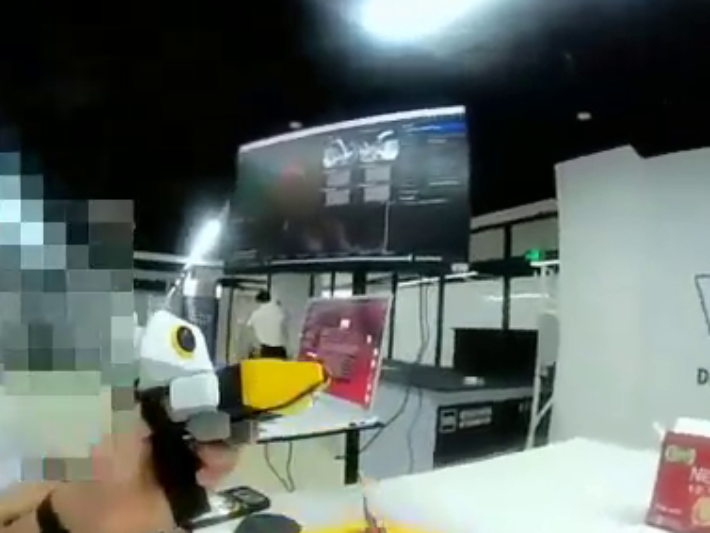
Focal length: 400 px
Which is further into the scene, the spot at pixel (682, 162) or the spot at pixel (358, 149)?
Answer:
When the spot at pixel (682, 162) and the spot at pixel (358, 149) are compared by camera distance, the farther is the spot at pixel (682, 162).
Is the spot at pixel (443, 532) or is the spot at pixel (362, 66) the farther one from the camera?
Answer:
Of the two, the spot at pixel (443, 532) and the spot at pixel (362, 66), the farther is the spot at pixel (362, 66).
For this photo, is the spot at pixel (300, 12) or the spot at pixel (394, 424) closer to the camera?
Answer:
Out of the spot at pixel (300, 12) and the spot at pixel (394, 424), closest to the camera is the spot at pixel (300, 12).
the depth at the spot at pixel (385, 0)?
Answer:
The range from the camera to the spot at pixel (385, 0) is 5.1 ft.
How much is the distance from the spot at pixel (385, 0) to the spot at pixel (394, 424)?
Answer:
The distance of the spot at pixel (385, 0) from the spot at pixel (394, 424) is about 8.1 ft.
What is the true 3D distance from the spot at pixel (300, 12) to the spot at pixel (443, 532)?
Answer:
The 3D distance between the spot at pixel (300, 12) and the spot at pixel (443, 532) comes to 7.4 ft.
